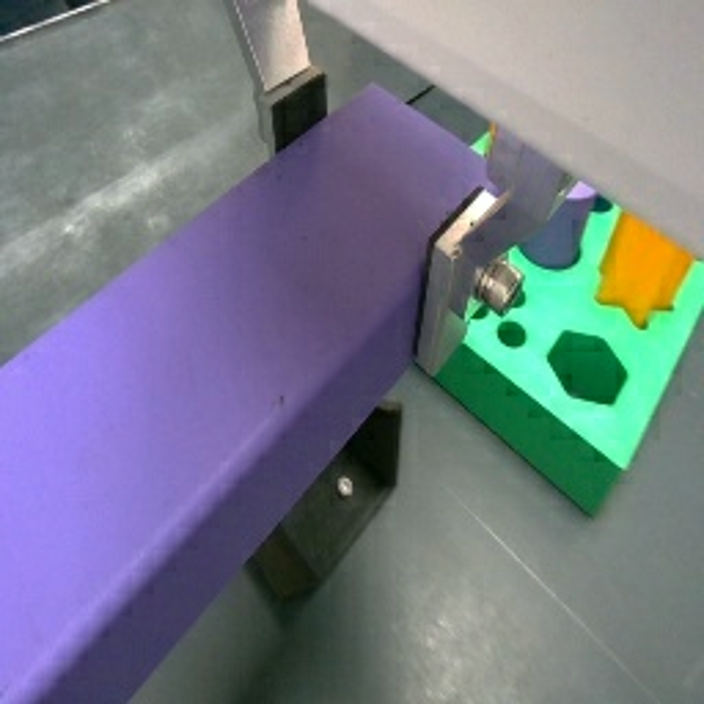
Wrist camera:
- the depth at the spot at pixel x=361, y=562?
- Close to 0.285m.
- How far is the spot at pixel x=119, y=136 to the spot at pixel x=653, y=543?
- Close to 0.523m.
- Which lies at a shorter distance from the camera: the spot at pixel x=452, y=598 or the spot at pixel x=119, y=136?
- the spot at pixel x=452, y=598
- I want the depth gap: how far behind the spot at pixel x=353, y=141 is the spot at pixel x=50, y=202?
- Around 0.247m deeper.
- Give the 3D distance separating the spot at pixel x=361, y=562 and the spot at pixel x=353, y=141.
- About 0.210m.
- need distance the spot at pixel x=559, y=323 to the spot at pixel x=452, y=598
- Close to 0.167m.
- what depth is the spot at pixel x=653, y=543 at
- It's 0.281m away.
